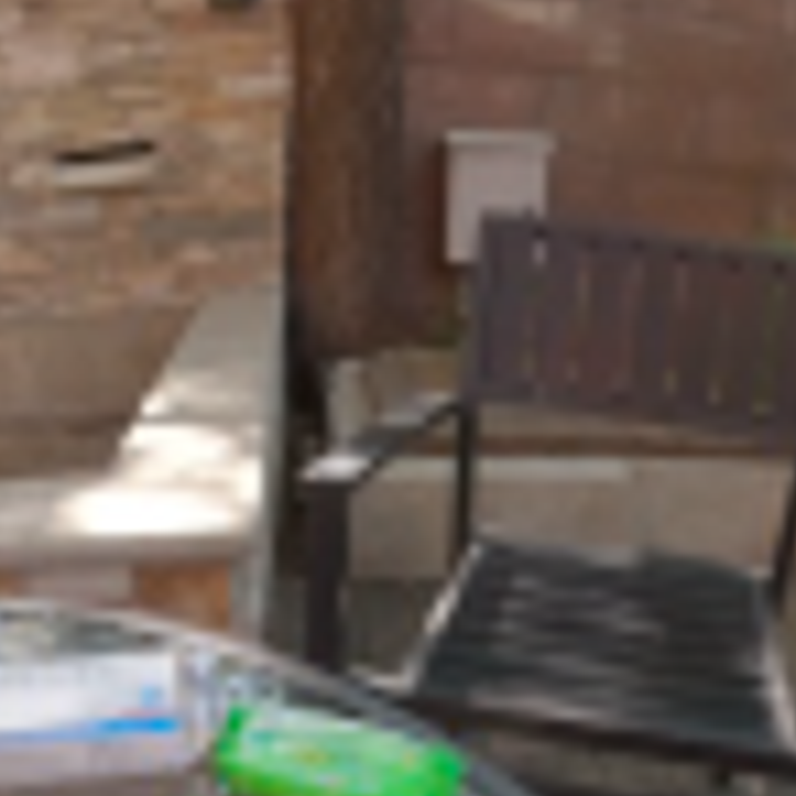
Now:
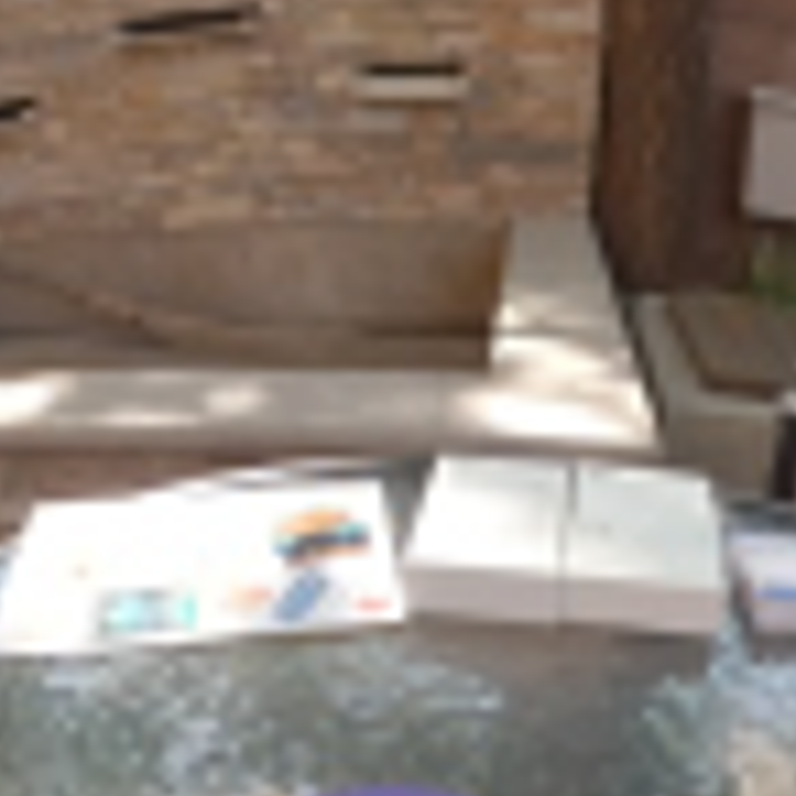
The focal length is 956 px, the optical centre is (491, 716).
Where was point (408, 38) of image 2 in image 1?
[99, 122]
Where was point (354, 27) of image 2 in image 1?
[46, 116]
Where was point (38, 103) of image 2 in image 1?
out of view
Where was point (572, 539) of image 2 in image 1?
out of view
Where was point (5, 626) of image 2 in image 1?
out of view
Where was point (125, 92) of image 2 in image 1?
out of view
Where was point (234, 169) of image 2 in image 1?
out of view
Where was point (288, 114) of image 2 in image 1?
out of view
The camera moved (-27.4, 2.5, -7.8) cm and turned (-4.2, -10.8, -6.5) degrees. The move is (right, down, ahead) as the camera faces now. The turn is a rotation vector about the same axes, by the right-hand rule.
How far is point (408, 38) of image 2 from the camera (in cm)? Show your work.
Match in image 1: (99, 122)
Lens distortion: too large to triangulate
Depth ≈ 236.2 cm
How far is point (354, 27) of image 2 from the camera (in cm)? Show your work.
Match in image 1: (46, 116)
Lens distortion: too large to triangulate
Depth ≈ 233.3 cm
